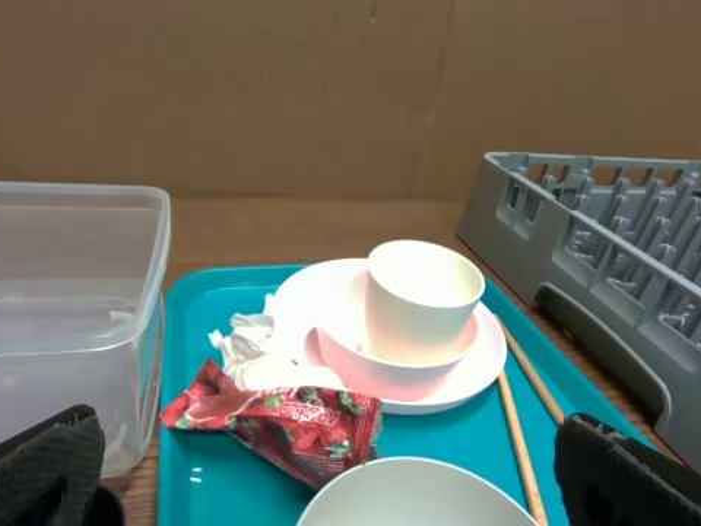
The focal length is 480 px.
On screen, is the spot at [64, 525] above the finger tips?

No.

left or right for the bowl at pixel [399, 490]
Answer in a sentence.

I'd say right.

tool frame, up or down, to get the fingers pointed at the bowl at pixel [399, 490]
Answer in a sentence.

For pointing at the bowl at pixel [399, 490], the required vertical shift in the gripper's own frame is down.

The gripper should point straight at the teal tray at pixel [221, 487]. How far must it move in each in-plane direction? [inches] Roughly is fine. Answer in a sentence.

The move is 2 inches left and 6 inches down.

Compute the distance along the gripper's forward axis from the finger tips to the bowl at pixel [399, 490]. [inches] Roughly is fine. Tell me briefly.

Around 4 inches forward.

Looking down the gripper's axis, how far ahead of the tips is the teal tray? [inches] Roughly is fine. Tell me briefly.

Roughly 4 inches.

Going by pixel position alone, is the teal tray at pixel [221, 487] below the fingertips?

Yes.

